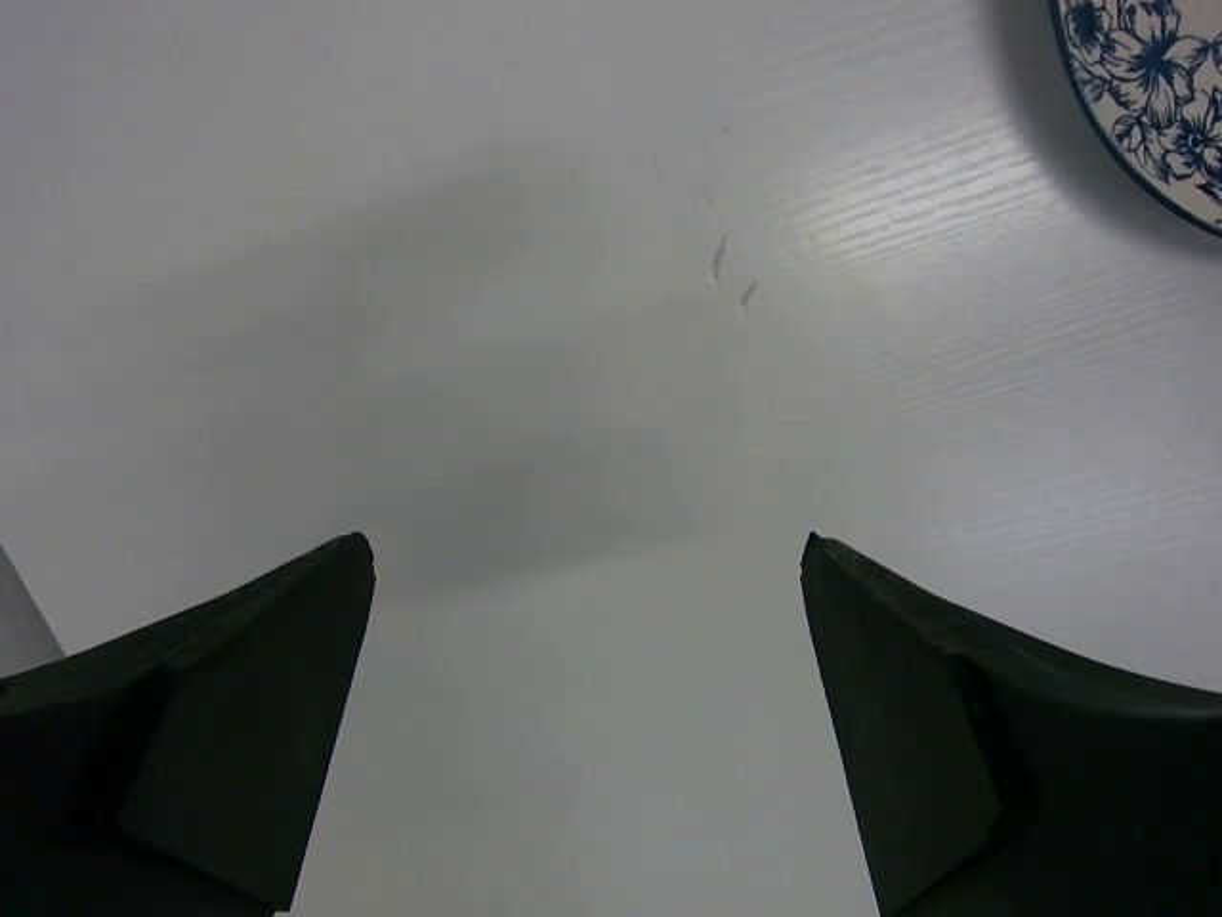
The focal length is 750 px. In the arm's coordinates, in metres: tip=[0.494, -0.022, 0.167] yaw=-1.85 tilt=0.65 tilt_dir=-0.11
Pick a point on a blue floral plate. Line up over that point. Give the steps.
Blue floral plate: pixel (1142, 58)
Going straight down, the gripper lands at: (646, 421)
Gap right in the picture ≈ 0.158 m
Gap up in the picture ≈ 0.121 m
Picture right, in the arm's axes = (cos(yaw), sin(yaw)) = (cos(-1.85), sin(-1.85)) = (-0.276, -0.961)
Picture up, in the arm's axes = (-sin(yaw), cos(yaw)) = (0.961, -0.276)
Move = gap right × picture right + gap up × picture up = 0.158 × (-0.276, -0.961) + 0.121 × (0.961, -0.276) = (0.073, -0.185) m
Target = tip + move = (0.494, -0.022) + (0.073, -0.185) = (0.567, -0.207) m
Distance to move = √(0.073² + (-0.185)²) = 0.199 m
Lined up to begin with (within 0.02 m)? 0.199 ≥ 0.02, so no
